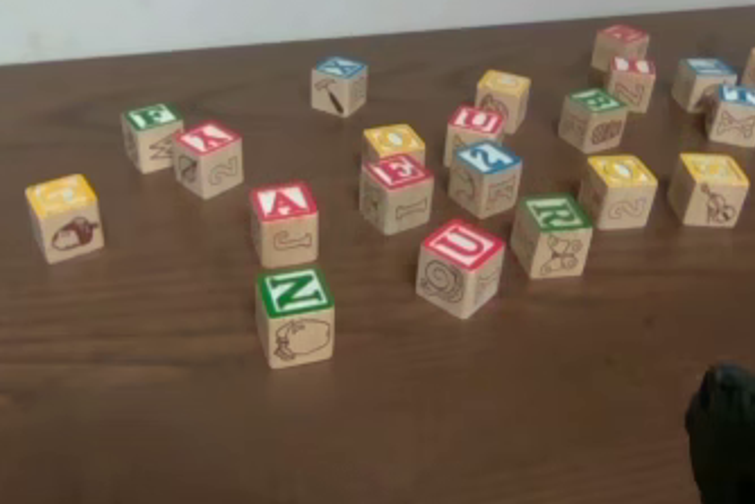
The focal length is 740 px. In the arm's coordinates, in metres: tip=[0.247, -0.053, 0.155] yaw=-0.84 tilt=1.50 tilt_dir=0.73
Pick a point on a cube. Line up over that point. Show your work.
Cube: pixel (460, 258)
Where the gripper would land: below the image
Gap right in the image ≈ 0.066 m
Gap up in the image ≈ 0.200 m
Image right, in the arm's axes = (cos(yaw), sin(yaw)) = (cos(-0.84), sin(-0.84)) = (0.667, -0.745)
Image up, in the arm's axes = (-sin(yaw), cos(yaw)) = (0.745, 0.667)
Move = gap right × image right + gap up × image up = 0.066 × (0.667, -0.745) + 0.200 × (0.745, 0.667) = (0.193, 0.084) m
New position = tip + move = (0.247, -0.053) + (0.193, 0.084) = (0.440, 0.031) m
Distance to move = √(0.193² + 0.084²) = 0.210 m
Lined up to begin with (within 0.02 m)? 0.210 ≥ 0.02, so no
